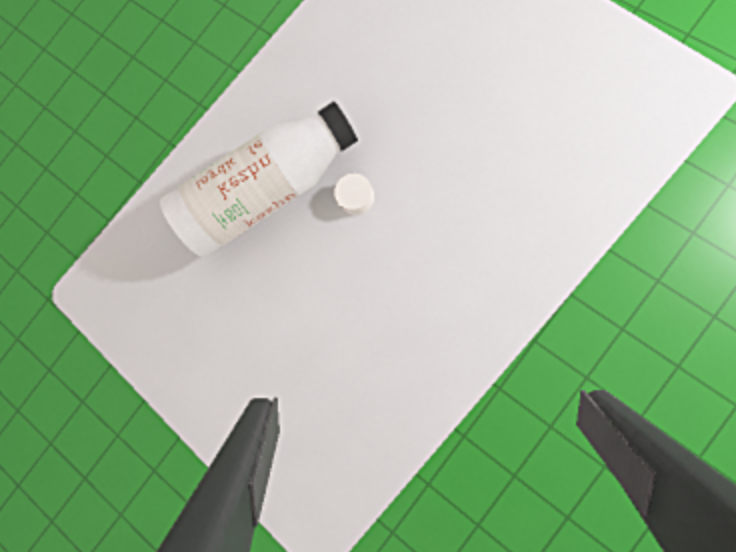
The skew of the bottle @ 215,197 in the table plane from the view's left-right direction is 31 deg.
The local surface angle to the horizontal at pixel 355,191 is 0 deg.
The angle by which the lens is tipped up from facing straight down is 14 deg.
